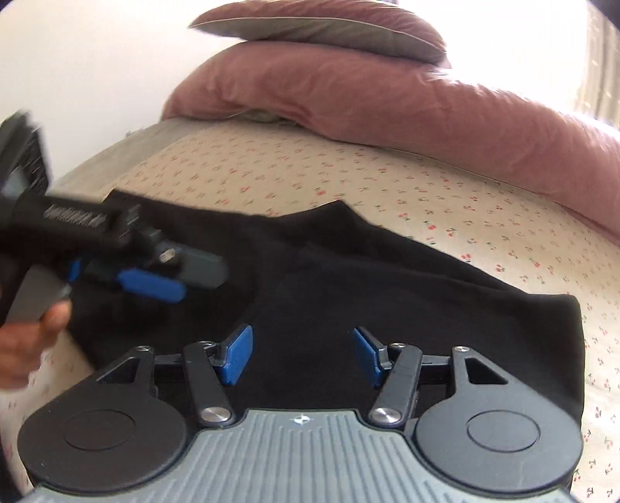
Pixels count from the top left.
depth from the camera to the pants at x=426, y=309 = 26.0 cm.
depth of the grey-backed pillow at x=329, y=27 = 48.5 cm.
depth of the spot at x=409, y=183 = 43.7 cm.
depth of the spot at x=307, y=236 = 33.7 cm.
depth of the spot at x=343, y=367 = 22.1 cm.
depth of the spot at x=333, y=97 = 50.1 cm.
